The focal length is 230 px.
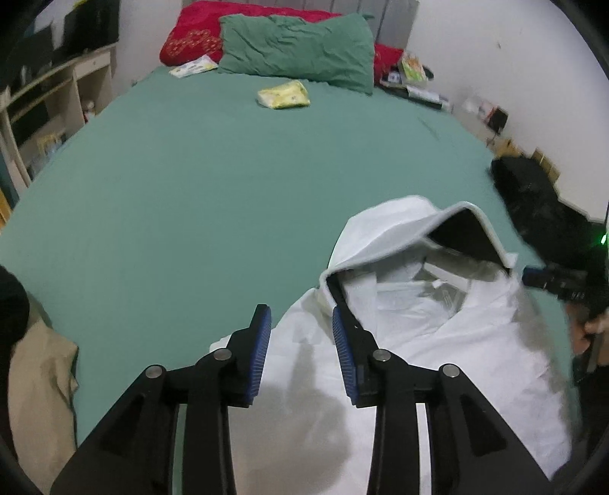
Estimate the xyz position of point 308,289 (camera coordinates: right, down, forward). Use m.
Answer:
(0.006, 0.038, 0.216)

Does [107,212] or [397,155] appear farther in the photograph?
[397,155]

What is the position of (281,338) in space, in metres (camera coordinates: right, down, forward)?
(-0.017, 0.073, 0.182)

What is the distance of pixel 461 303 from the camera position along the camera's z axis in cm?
21.8

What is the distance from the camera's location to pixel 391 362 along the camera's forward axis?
73 mm

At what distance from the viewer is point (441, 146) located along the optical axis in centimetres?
53.1

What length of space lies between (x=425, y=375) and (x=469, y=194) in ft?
1.556

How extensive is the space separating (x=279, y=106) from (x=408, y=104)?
63.7 centimetres

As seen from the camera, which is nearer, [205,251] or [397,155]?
[205,251]

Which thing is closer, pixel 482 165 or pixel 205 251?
pixel 205 251

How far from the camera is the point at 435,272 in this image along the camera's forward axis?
230mm

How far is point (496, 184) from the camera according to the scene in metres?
0.474

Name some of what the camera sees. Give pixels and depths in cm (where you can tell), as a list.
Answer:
- white hooded garment [437, 342]: 18.9 cm
- yellow packet [282, 95]: 46.8 cm
- green pillow [296, 47]: 61.9 cm
- green bed sheet [190, 171]: 29.3 cm
- red pillow [190, 34]

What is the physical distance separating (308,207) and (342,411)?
8.72 inches

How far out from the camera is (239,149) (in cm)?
34.1

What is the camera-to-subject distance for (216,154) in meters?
0.325

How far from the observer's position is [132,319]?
0.542 feet

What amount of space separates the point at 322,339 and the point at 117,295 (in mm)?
198
